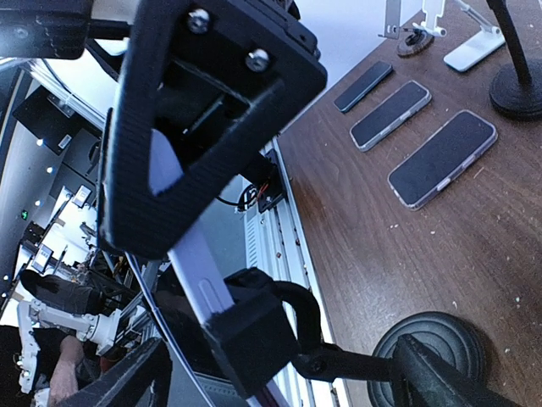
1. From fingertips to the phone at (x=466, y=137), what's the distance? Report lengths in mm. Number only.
331
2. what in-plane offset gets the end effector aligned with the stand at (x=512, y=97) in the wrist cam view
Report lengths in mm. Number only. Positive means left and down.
[-287, -102]
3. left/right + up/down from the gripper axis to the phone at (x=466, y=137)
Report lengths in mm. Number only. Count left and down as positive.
[-229, -42]
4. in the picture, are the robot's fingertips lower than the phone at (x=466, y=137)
yes
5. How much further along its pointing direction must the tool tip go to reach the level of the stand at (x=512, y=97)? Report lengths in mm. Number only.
218
